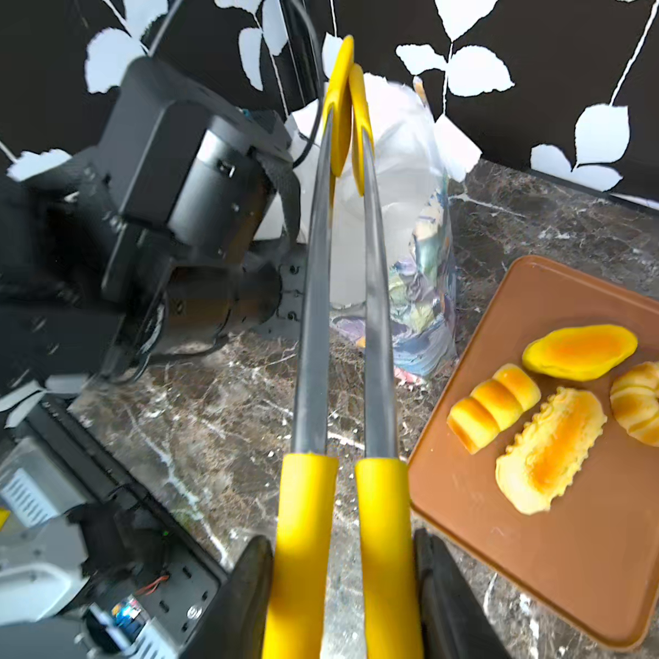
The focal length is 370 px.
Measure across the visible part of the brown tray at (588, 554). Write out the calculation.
True size ≈ 37.8 cm
Opposite edges: (514, 582), (627, 290)
Size in pixels = √((627 - 514)² + (582 - 290)²) = 313 px
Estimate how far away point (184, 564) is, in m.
0.457
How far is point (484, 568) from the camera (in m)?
0.411
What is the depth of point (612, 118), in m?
0.511
